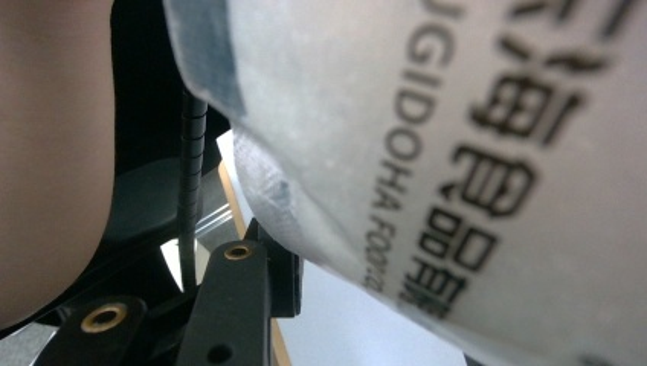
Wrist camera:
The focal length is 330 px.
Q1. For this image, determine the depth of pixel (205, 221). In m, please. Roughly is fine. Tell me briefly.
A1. Relative to the camera, pixel (205, 221) sits at a depth of 1.27 m.

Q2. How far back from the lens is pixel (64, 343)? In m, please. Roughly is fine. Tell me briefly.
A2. Measured from the camera, pixel (64, 343) is 0.06 m away.

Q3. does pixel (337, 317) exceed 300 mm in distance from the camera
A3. No.

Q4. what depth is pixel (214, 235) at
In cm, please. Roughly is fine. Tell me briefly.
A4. Seen from the camera, pixel (214, 235) lies at a depth of 121 cm.

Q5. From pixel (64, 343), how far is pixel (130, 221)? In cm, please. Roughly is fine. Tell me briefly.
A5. The straight-line distance between pixel (64, 343) and pixel (130, 221) is 20 cm.

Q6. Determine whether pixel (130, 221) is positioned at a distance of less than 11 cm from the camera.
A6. No.

